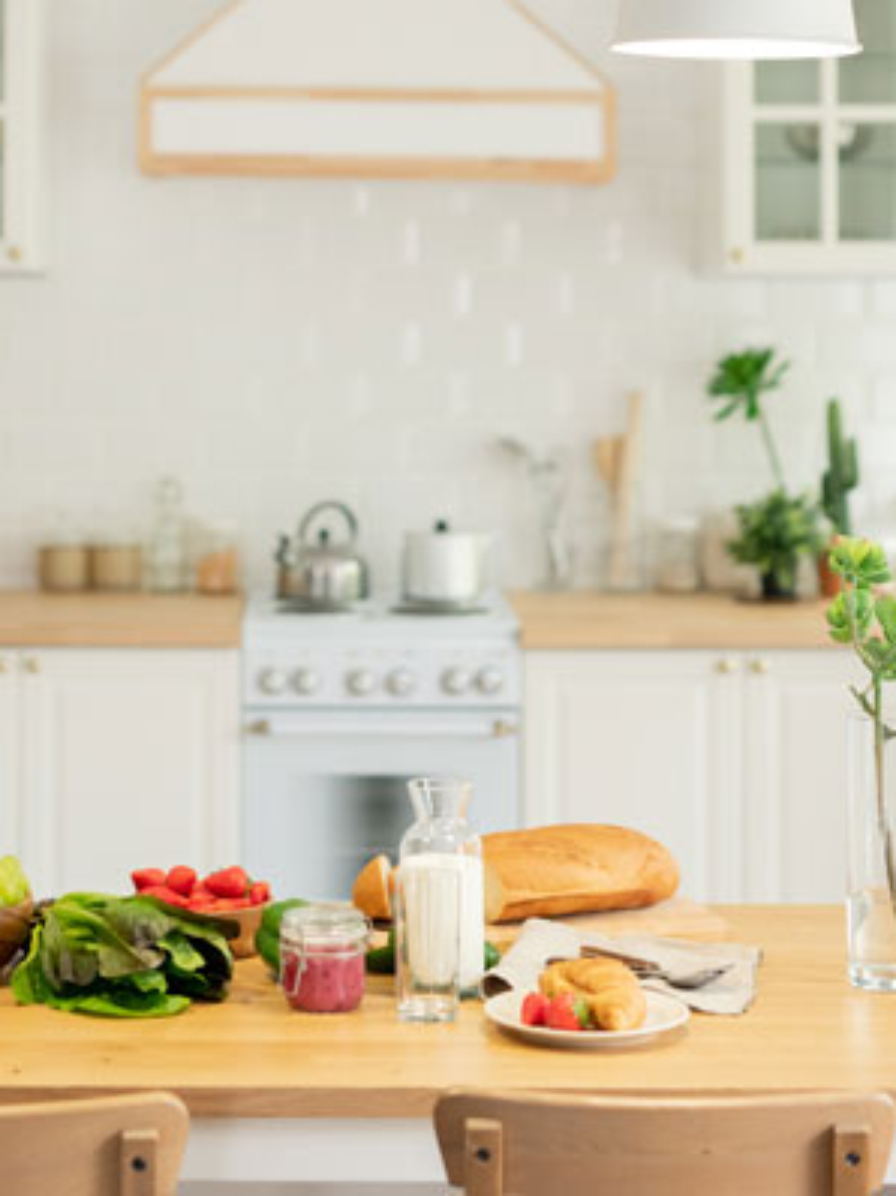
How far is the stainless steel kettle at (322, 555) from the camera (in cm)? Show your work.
Edges: (324, 500), (324, 611)
Actual size ≈ 24.2 cm
Apparent size = 611 - 500 = 111 px
Focal length ≈ 2210 px
Distance = focal length · actual size / apparent size = 2210 · 24.2 / 111 = 481.8 cm
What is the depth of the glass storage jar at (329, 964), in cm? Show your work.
Edges: (323, 902), (323, 1013)
Actual size ≈ 11.9 cm
Apparent size = 1013 - 902 = 111 px
Distance = focal length · actual size / apparent size = 2210 · 11.9 / 111 = 236.9 cm
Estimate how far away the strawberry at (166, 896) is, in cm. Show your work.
Edges: (135, 878), (190, 898)
Actual size ≈ 6.9 cm
Apparent size = √((190 - 135)² + (898 - 878)²) = 59 px
Distance = focal length · actual size / apparent size = 2210 · 6.9 / 59 = 258.5 cm
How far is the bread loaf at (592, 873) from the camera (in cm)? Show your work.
Edges: (484, 879), (674, 858)
Actual size ≈ 24.0 cm
Apparent size = √((674 - 484)² + (879 - 858)²) = 191 px
Distance = focal length · actual size / apparent size = 2210 · 24.0 / 191 = 277.7 cm
